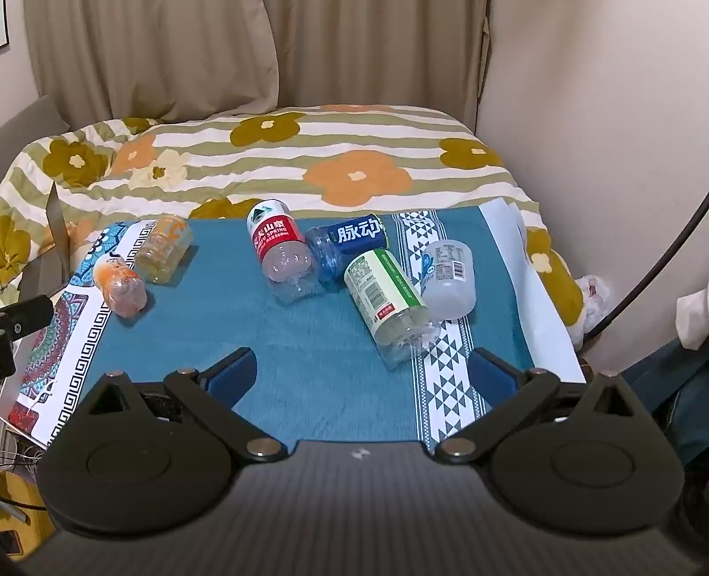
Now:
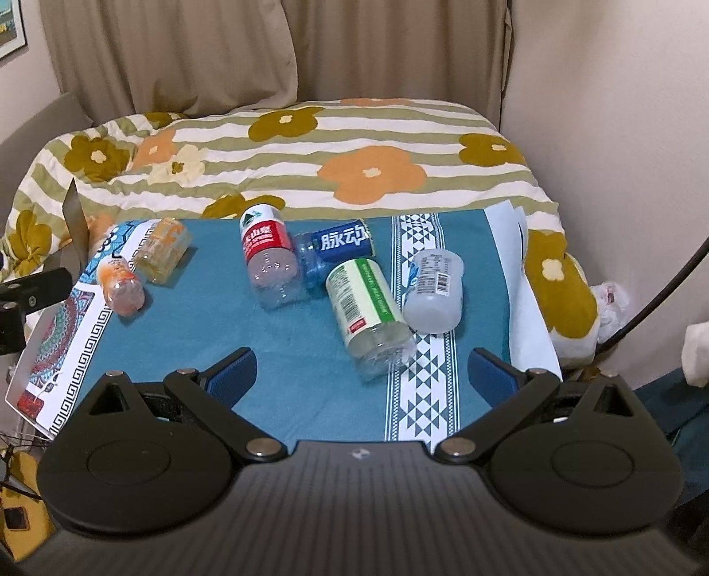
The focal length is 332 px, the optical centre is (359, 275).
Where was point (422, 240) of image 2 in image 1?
[426, 235]
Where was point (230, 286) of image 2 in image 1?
[239, 282]
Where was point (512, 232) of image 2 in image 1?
[509, 226]
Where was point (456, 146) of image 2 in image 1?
[437, 150]
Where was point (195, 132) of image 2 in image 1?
[175, 137]
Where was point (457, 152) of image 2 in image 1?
[439, 155]
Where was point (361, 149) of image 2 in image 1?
[345, 153]
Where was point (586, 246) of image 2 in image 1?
[565, 243]
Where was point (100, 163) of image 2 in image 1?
[79, 168]
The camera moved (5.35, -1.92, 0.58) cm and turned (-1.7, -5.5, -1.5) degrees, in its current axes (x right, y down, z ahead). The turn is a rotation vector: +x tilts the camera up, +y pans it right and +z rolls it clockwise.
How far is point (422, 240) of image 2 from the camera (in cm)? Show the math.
Match in image 1: (426, 235)
Lens distortion: small
With the camera's turn undone = (426, 235) rotated by (1.7, 5.5, 1.5) degrees = (461, 226)
Disparity in x = 461 - 422 = 39 px
Pixels from centre = 461 - 359 = 102 px
Depth = (focal length * move right - pixels from centre * move ahead) / disparity = (332 * 5.35 - 102 * 0.58) / 39 = (1776.2 - 59.16) / 39 = 1717.04 / 39 = 44.0 cm
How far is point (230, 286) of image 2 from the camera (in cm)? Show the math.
Match in image 1: (239, 282)
Lens distortion: too large to triangulate
Depth by eye: about 40.1 cm
